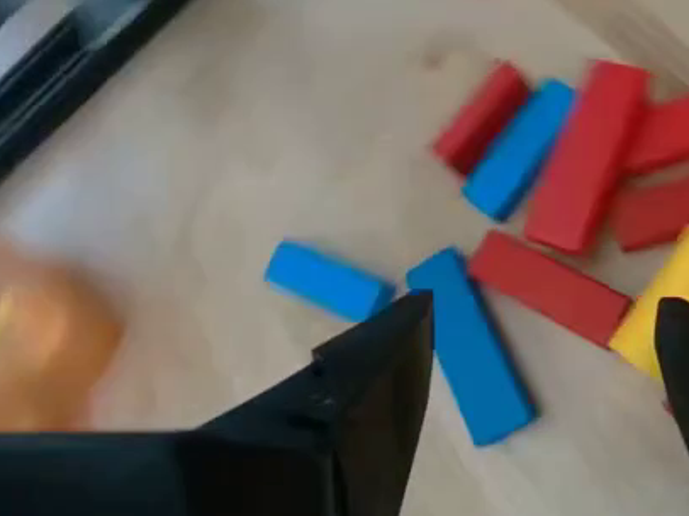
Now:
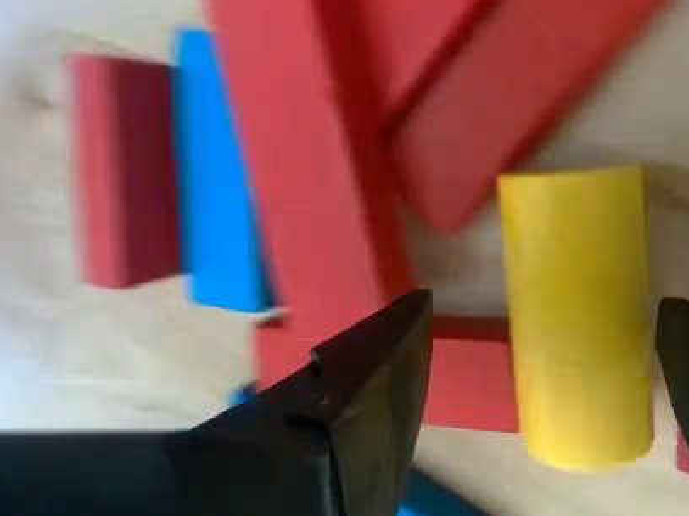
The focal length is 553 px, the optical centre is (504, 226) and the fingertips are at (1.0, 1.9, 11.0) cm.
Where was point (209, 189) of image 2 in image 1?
[513, 150]
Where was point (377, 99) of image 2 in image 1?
[626, 160]
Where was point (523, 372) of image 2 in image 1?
[636, 314]
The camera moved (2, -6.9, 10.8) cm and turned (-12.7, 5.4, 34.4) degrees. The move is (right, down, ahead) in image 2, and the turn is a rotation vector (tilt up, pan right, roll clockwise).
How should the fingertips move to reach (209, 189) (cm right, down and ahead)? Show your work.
Same point in image 1: (513, 150)
Lens distortion: small
Without the rotation = (513, 150) rotated by (12.7, -5.4, -34.4) degrees = (378, 50)
Parallax in x = 378 - 209 = 169 px
Pixels from centre = 378 - 504 = -126 px
Depth = (focal length · move right - pixels from centre · move ahead) / parallax = (553 · 2 - (-126) · 10.8) / 169 = (1106 - (-1360.8)) / 169 = 2466.8 / 169 = 14.6 cm
Right of the camera = (x - centre x) · depth / focal length = (209 - 504) · 14.6 / 553 = -7.8 cm
Down from the camera = (y - centre y) · depth / focal length = (189 - 226) · 14.6 / 553 = -1.0 cm
From the fingertips = (right, down, depth) - fingertips = (-7.8, -1.0, 14.6) - (1.0, 1.9, 11.0) = (-8.8, -2.9, 3.6) cm
Would closing now pinch that exact spot? no
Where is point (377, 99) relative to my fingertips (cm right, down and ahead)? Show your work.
Same point in image 1: (626, 160)
Lens distortion: small
Without the rotation = (626, 160) rotated by (12.7, -5.4, -34.4) degrees = (483, -7)
Parallax in x = 483 - 377 = 106 px
Pixels from centre = 483 - 504 = -21 px
Depth = (focal length · move right - pixels from centre · move ahead) / parallax = (553 · 2 - (-21) · 10.8) / 106 = (1106 - (-226.8)) / 106 = 1332.8 / 106 = 12.6 cm
Right of the camera = (x - centre x) · depth / focal length = (377 - 504) · 12.6 / 553 = -2.9 cm
Down from the camera = (y - centre y) · depth / focal length = (99 - 226) · 12.6 / 553 = -2.9 cm
From the fingertips = (right, down, depth) - fingertips = (-2.9, -2.9, 12.6) - (1.0, 1.9, 11.0) = (-3.9, -4.8, 1.6) cm
Would closing now pinch that exact spot? no
